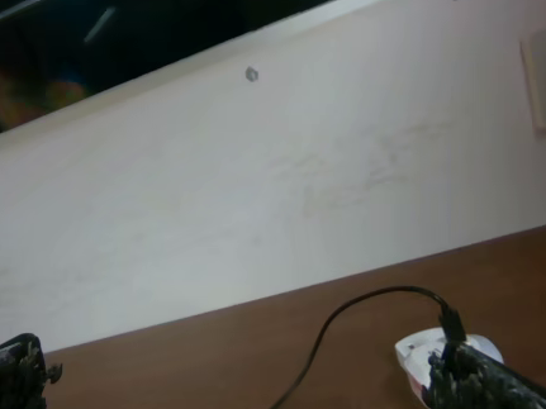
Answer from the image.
Question: What's the distance from my viewpoint to the spot at <512, 210>?
Answer: 0.610 m

Question: Tell me the distance between the camera and the spot at <421, 364>.
Answer: 0.340 m

Question: Please compute the straight-line distance between the spot at <152, 101> and the spot at <237, 236>.
Answer: 0.239 m

Question: Which one is more in the foreground, the spot at <237, 236> or the spot at <479, 277>?
Answer: The spot at <479, 277>

Question: The spot at <512, 210> is how far from the spot at <127, 115>?
Answer: 0.578 m

Question: Tell me the distance from the viewpoint to the spot at <527, 227>.
Answer: 0.616 m

Question: quick q: the spot at <152, 101> under 1.2 m from the cam?
Answer: Yes

Question: From this vantage point, how far off is the spot at <127, 115>?
Answer: 0.602 m

